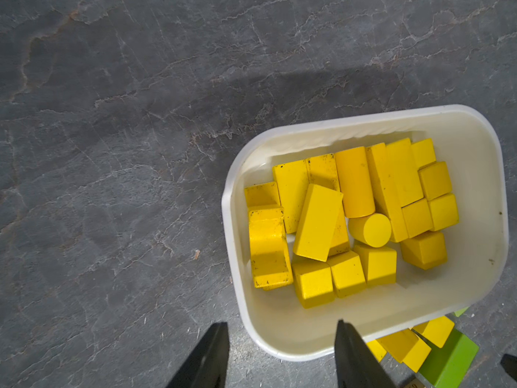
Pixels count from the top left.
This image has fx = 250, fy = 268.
Query: What does the white plastic tub measure across? Round it.
Result: 16 cm
Query: From the camera, how far is the white plastic tub? Round it.
Result: 20 cm
